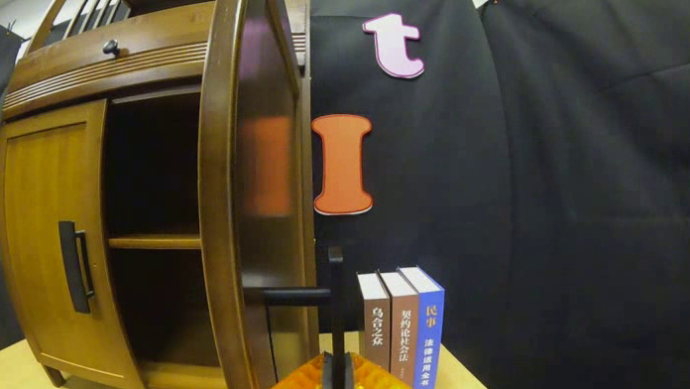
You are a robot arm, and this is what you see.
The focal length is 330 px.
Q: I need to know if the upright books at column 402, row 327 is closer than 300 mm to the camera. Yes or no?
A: No.
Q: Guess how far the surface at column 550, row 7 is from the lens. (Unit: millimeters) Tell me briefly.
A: Maybe 678 mm.
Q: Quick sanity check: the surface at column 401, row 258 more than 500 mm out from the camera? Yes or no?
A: Yes.
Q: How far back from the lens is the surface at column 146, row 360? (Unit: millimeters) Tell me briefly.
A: It's 439 mm away.
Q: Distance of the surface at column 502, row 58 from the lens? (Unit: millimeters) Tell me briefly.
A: I'd say 963 mm.
